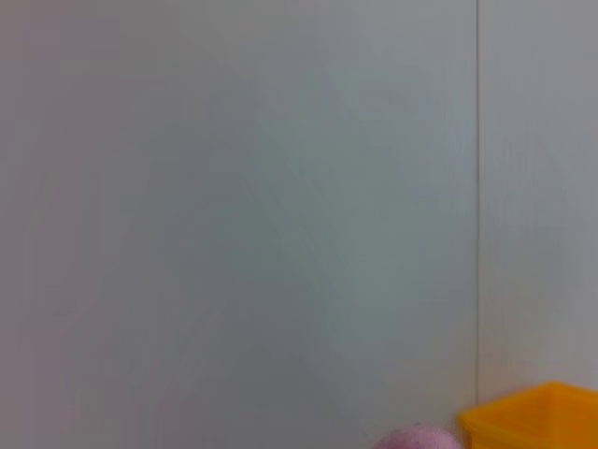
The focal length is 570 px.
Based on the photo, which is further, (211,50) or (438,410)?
(438,410)

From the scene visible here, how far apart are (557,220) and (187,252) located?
41.7 cm

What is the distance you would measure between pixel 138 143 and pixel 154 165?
0.58 inches

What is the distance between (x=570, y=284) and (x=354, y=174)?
13.23 inches

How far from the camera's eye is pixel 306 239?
1.274 ft

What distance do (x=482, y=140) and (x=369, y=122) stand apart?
138 mm

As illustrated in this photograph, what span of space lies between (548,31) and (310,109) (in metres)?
0.311

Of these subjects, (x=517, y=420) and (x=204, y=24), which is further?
(x=517, y=420)

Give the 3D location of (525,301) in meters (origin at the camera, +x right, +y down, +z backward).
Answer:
(0.227, 0.073, -0.558)

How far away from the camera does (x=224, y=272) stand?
35.2 centimetres

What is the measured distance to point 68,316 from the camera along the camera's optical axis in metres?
0.299

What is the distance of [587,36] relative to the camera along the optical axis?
0.603 metres

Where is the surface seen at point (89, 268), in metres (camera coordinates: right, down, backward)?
(-0.108, 0.022, -0.304)

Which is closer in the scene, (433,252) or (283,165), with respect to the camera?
(283,165)

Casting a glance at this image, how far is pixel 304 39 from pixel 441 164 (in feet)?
0.536

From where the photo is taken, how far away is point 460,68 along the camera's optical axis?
0.478m

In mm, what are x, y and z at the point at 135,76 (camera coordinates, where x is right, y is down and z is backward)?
(-86, -83, -315)

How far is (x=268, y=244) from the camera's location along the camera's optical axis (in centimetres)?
37.0

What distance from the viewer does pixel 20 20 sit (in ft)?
0.918

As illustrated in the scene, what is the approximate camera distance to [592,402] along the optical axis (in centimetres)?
52.5

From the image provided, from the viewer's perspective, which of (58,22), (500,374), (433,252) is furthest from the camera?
(500,374)

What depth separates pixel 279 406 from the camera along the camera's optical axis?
0.379 metres

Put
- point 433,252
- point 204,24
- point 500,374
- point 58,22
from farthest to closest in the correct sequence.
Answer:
point 500,374 > point 433,252 > point 204,24 > point 58,22
